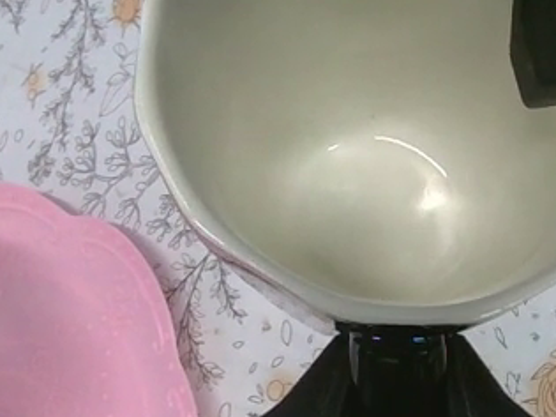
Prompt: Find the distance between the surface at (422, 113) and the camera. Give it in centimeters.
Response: 14.7 centimetres

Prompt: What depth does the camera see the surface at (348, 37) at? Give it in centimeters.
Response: 13.9 centimetres

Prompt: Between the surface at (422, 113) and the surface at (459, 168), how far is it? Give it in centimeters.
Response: 1.3 centimetres

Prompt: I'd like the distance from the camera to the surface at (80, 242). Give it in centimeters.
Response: 37.2 centimetres

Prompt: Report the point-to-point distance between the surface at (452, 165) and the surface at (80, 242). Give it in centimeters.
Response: 25.9 centimetres

